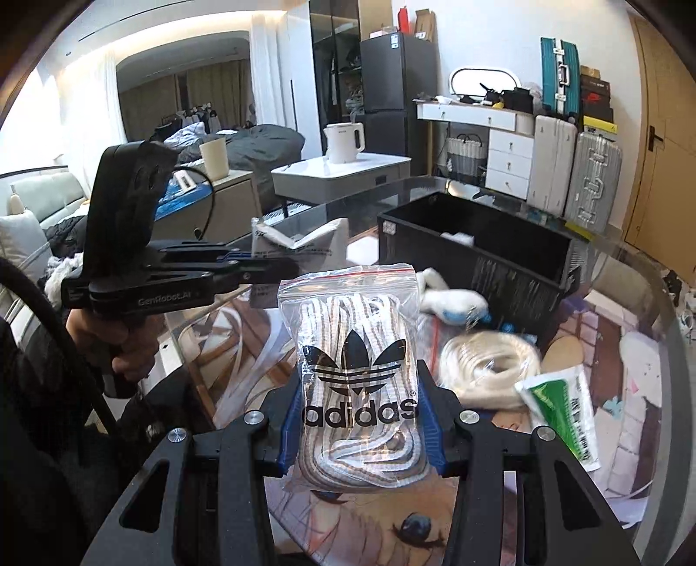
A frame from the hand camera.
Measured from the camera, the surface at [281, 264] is 184 mm away.
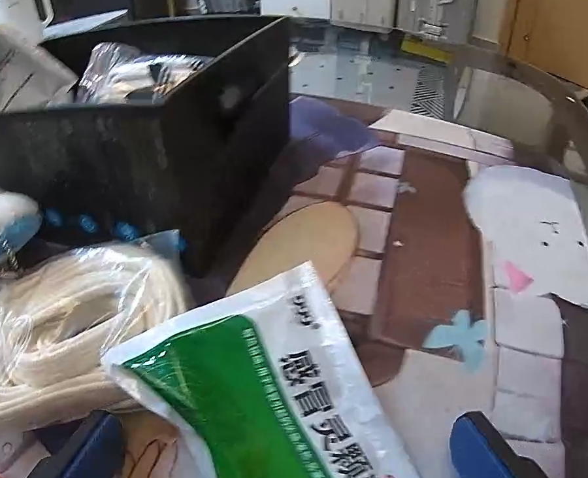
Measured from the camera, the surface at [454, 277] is 157 mm away.
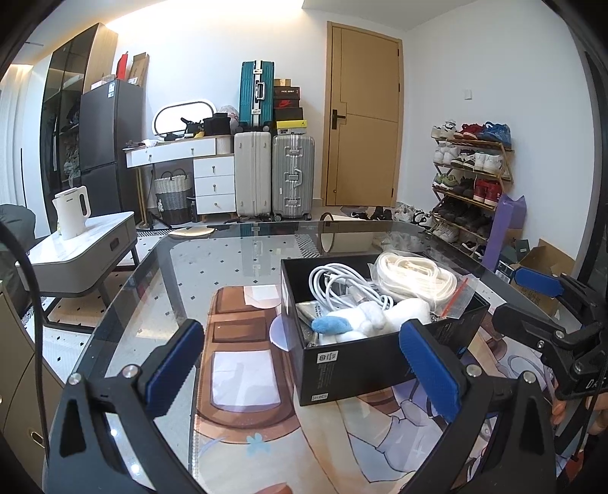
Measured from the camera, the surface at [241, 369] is 190 mm away.
